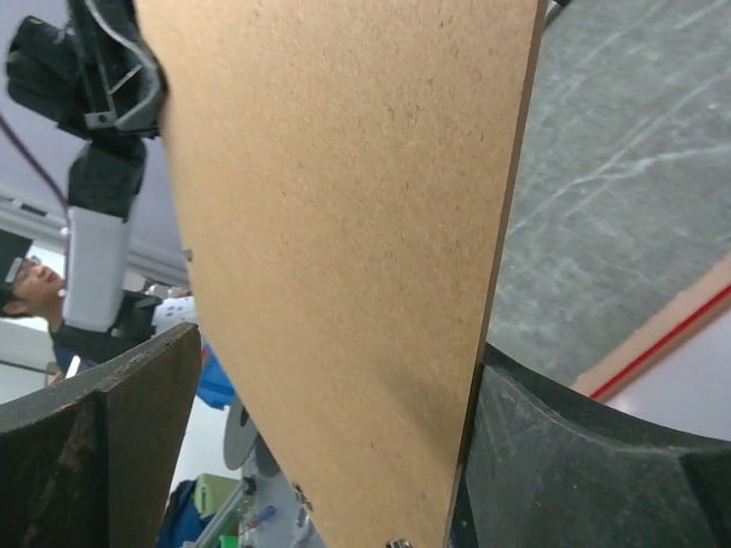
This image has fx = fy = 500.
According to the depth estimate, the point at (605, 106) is 48.0 cm from the camera.
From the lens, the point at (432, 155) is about 10.7 cm away.
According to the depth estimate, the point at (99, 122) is 34.2 cm from the camera.
